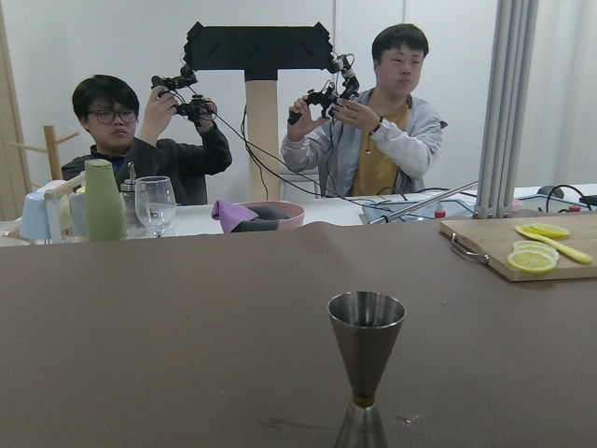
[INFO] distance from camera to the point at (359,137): 1558 mm.
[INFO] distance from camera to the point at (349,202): 1492 mm.
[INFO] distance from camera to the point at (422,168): 1429 mm.
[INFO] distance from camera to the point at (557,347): 450 mm.
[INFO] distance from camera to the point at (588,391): 382 mm.
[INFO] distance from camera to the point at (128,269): 659 mm.
